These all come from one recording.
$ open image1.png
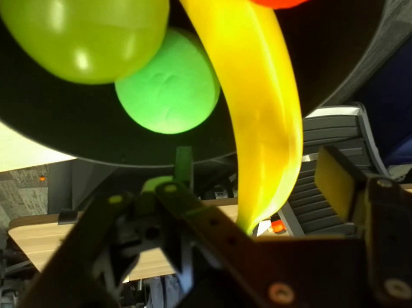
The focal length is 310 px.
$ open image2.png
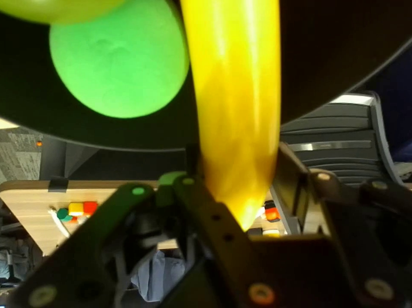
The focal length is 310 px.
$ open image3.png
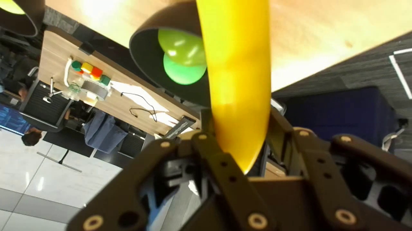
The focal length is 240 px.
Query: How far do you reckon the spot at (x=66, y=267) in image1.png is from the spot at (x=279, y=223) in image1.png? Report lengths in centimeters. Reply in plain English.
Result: They're about 119.0 centimetres apart.
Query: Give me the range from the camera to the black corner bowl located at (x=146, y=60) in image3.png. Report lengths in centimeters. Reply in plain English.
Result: 30.9 centimetres.
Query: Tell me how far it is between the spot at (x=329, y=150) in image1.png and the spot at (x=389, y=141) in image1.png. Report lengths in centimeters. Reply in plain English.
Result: Just about 167.8 centimetres.
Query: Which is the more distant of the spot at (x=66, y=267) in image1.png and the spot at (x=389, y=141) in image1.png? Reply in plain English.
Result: The spot at (x=389, y=141) in image1.png sits farther back.
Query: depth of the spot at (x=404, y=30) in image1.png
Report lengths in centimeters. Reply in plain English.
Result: Estimated at 143.4 centimetres.
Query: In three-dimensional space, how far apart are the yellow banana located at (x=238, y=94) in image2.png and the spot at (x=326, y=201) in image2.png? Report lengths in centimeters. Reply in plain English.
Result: Close to 5.3 centimetres.
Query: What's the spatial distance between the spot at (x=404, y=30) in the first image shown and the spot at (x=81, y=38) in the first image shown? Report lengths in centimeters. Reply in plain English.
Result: I get 171.3 centimetres.
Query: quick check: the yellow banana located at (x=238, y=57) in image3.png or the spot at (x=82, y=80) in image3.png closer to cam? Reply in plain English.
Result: The yellow banana located at (x=238, y=57) in image3.png is the nearer one.
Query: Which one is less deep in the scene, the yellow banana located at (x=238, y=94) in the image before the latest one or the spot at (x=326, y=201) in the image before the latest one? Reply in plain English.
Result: The nearer one is the spot at (x=326, y=201) in the image before the latest one.
